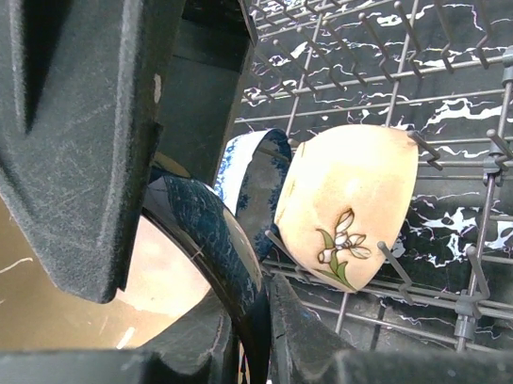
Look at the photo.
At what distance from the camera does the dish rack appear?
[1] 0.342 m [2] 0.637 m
[1] 0.342 m
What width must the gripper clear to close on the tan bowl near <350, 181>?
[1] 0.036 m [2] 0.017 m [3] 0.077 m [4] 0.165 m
[3] 0.077 m
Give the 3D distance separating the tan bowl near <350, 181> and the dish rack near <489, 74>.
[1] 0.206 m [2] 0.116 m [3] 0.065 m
[1] 0.206 m
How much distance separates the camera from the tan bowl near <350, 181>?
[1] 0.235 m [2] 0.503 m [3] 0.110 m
[1] 0.235 m
